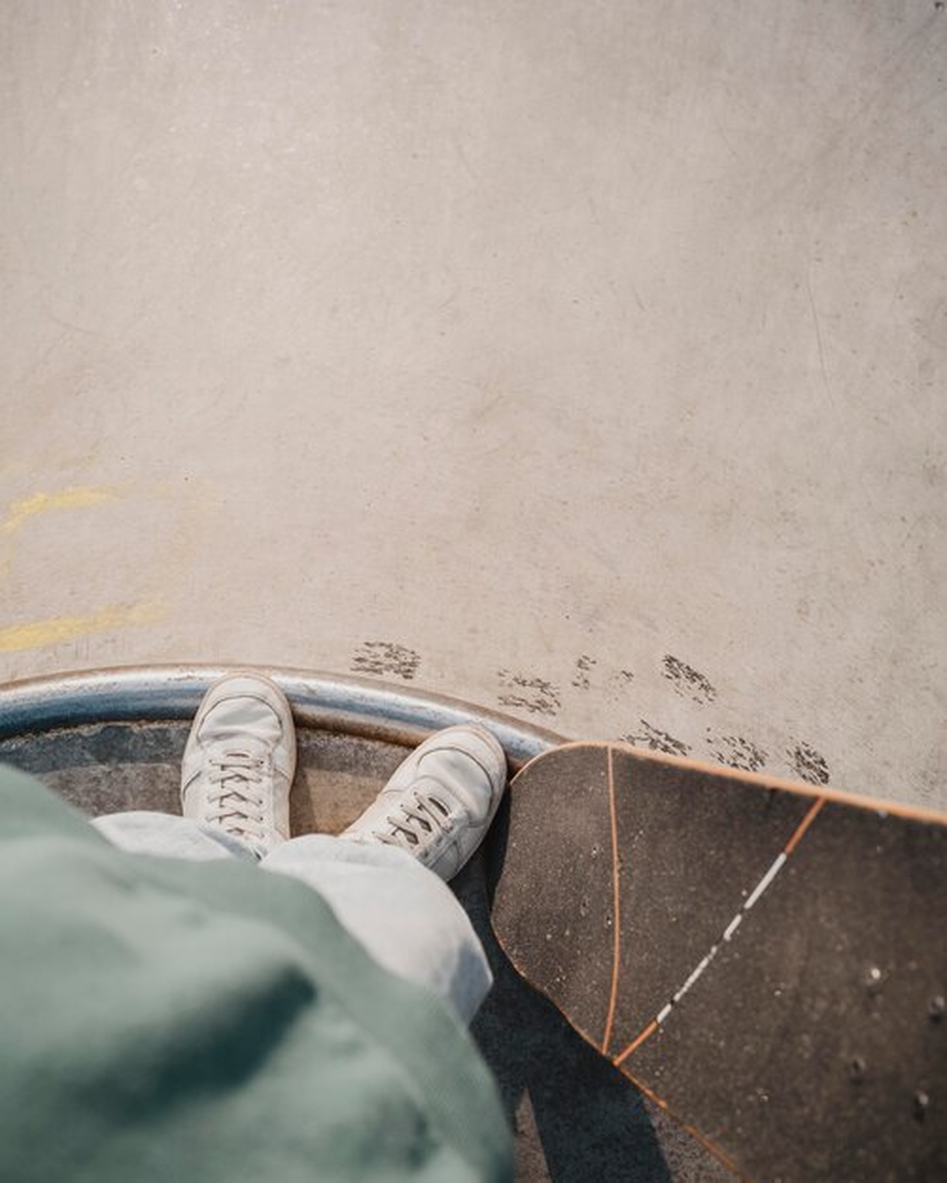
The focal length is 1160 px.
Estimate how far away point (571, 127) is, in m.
1.417
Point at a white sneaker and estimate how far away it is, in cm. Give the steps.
Location: (241, 762)
Edge pixels: (241, 840), (242, 675)
Size in the image = √((242 − 241)² + (840 − 675)²) = 165 px
True size ≈ 17.0 cm
Distance = focal length × true size ÷ size in the image = 1160 × 17.0 ÷ 165 = 119.5 cm
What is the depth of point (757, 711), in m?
1.243
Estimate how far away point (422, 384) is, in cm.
135.8
